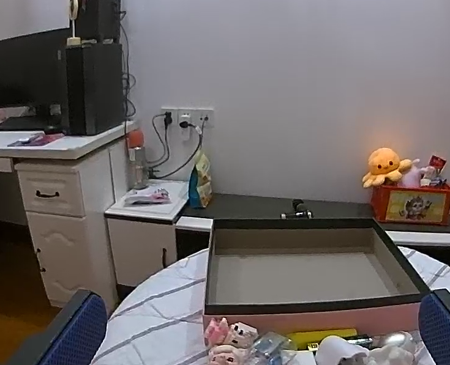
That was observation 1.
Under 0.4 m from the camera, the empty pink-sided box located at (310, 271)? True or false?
false
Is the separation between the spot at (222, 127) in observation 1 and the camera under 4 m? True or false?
true
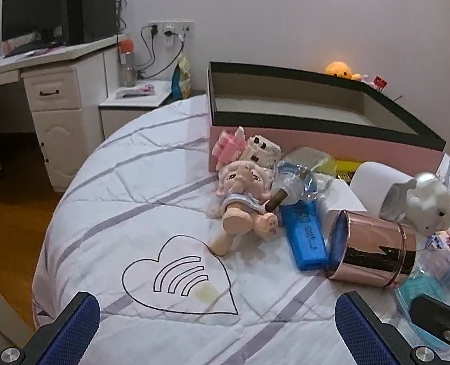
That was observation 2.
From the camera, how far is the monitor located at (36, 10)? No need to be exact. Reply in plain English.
It's about 1.1 m away.
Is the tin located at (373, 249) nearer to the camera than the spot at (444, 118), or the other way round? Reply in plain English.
the tin located at (373, 249)
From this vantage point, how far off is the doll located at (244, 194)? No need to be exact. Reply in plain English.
Estimated at 0.2 m.
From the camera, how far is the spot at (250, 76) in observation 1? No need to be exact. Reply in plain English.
Approximately 1.6 m.
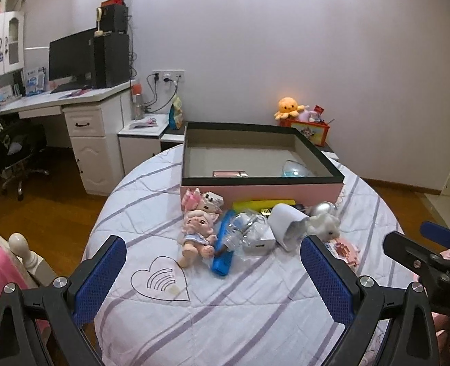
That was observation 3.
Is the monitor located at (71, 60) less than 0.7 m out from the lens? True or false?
false
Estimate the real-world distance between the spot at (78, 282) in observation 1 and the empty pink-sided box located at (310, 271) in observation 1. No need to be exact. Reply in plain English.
Just about 1.2 m.
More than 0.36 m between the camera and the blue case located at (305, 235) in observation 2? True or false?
false
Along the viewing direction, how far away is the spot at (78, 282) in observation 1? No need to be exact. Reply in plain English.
1.4 m from the camera.
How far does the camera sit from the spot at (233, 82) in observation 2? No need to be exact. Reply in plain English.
Around 0.4 m.
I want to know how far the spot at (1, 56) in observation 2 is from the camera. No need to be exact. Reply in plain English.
Roughly 1.3 m from the viewpoint.
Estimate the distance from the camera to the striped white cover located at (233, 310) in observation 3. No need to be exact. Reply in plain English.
Roughly 0.2 m.
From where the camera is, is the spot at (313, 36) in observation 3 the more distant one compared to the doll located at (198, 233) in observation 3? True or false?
true
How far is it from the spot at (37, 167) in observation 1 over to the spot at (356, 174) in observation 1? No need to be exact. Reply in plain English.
Roughly 1.3 m.
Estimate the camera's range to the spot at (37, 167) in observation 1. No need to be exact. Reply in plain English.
1.3 m or so.
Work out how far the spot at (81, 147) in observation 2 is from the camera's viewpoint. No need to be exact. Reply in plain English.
It's about 1.2 m away.
